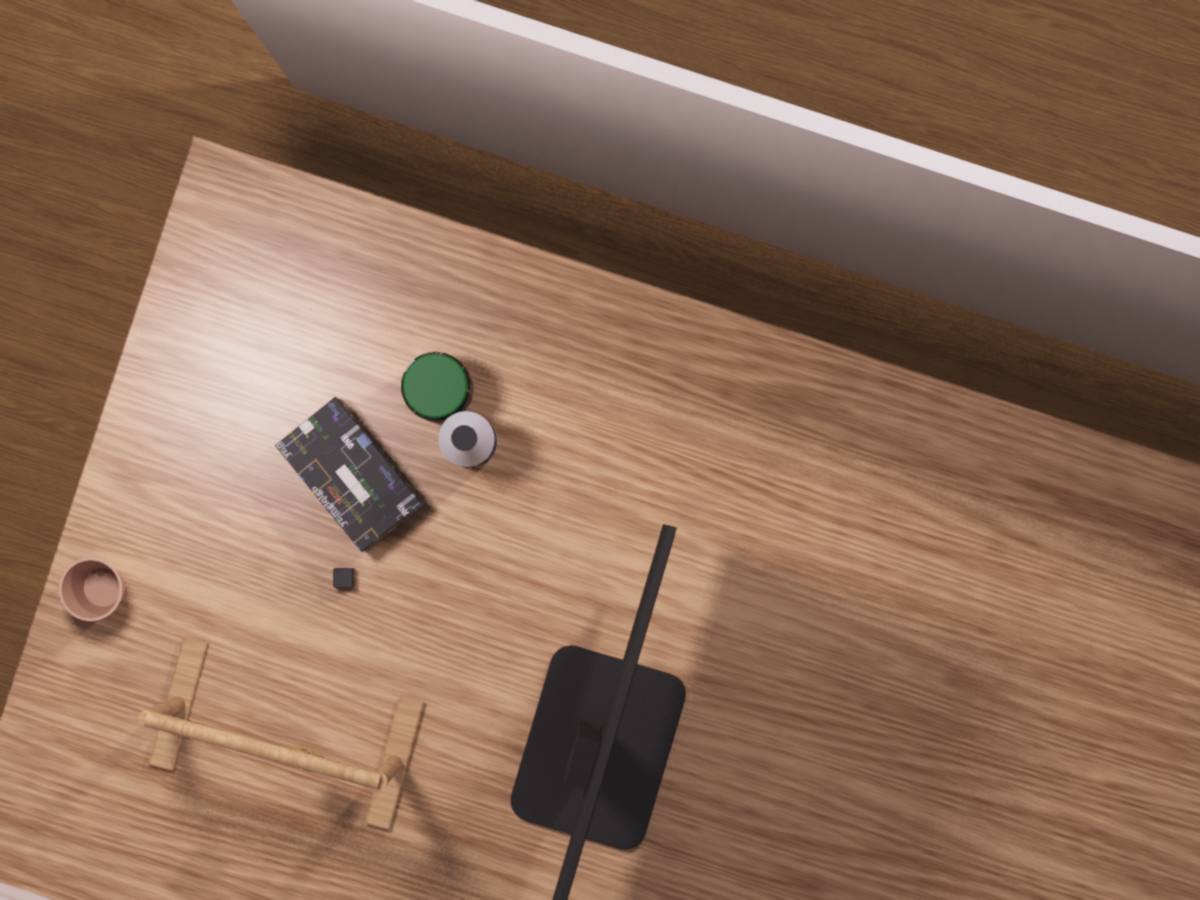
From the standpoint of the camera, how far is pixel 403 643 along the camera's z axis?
345.2 centimetres

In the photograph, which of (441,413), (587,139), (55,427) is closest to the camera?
(441,413)

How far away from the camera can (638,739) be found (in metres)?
3.439

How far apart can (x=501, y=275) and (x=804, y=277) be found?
33.76 inches

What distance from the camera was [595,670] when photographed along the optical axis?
11.290 ft

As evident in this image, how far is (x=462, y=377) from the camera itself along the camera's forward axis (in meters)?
3.350

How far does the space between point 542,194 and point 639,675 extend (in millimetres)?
1016

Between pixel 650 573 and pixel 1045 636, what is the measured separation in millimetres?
546

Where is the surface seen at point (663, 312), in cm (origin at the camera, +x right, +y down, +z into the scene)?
(7.7, -16.7, 346.1)

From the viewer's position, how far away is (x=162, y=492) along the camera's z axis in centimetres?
345.6

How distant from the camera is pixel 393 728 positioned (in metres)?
3.438

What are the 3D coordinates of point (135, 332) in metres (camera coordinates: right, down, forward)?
(-0.565, -0.143, 3.461)

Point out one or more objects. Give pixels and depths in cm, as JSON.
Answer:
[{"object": "bottle", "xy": [468, 440], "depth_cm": 328.0}, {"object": "box", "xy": [349, 474], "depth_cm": 339.7}]

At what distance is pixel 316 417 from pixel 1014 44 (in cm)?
137.4

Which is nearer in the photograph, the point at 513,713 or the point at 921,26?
the point at 513,713

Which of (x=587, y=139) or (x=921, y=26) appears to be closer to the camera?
(x=587, y=139)

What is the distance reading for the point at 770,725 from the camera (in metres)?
3.450

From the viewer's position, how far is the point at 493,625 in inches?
135.92
